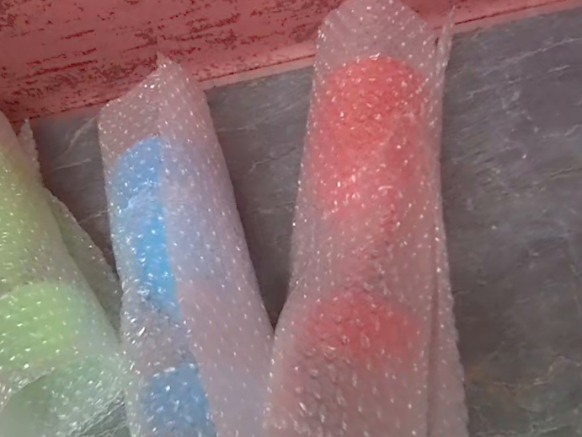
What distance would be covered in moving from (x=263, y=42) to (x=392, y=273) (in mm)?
336

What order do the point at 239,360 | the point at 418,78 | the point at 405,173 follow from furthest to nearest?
1. the point at 418,78
2. the point at 405,173
3. the point at 239,360

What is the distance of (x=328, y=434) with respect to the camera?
0.819 feet

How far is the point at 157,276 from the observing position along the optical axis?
332mm

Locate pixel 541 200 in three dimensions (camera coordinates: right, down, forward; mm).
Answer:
(167, -10, 403)

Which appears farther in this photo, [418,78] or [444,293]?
[418,78]

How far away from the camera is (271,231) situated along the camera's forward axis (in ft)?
1.440

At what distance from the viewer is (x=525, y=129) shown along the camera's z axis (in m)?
0.442

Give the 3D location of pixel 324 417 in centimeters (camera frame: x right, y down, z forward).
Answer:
(1.4, 8.4, 25.3)

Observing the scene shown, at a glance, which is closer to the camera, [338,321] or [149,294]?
[338,321]

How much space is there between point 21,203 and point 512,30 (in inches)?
16.50

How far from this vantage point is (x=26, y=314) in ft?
1.114

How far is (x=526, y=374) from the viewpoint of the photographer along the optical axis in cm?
33.5

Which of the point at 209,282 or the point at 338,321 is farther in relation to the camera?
the point at 209,282

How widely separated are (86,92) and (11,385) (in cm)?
36.7

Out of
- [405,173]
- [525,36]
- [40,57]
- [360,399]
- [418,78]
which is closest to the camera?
[360,399]

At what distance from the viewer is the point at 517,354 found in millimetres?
344

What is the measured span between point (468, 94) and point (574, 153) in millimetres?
94

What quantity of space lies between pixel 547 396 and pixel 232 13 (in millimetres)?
395

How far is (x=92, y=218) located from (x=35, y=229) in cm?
9.4

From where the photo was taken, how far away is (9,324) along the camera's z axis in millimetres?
335

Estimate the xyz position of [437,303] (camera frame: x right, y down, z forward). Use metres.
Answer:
(0.076, 0.043, 0.307)

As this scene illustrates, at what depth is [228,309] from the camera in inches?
12.57
